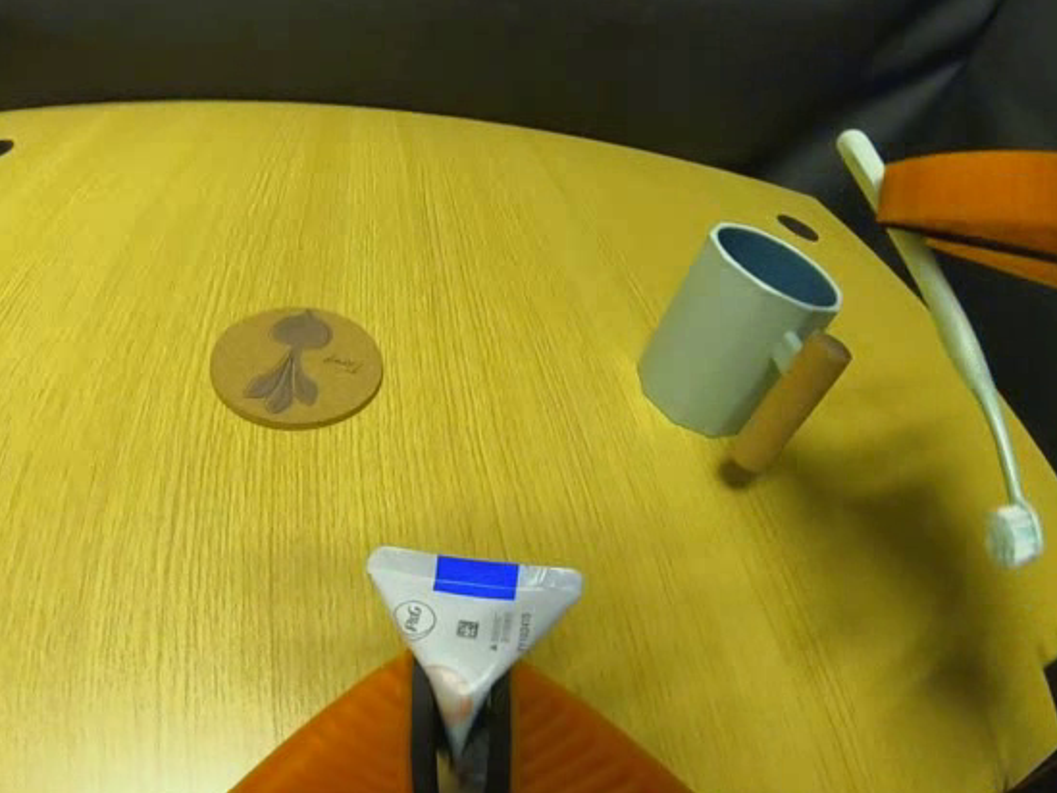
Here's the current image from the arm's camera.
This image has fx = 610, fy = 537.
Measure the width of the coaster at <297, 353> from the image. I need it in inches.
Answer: 3.1 inches
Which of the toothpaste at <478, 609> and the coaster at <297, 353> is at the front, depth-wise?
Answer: the toothpaste
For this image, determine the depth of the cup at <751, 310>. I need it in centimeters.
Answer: 24.0 centimeters
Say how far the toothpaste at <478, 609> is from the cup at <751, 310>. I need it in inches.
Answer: 7.4 inches
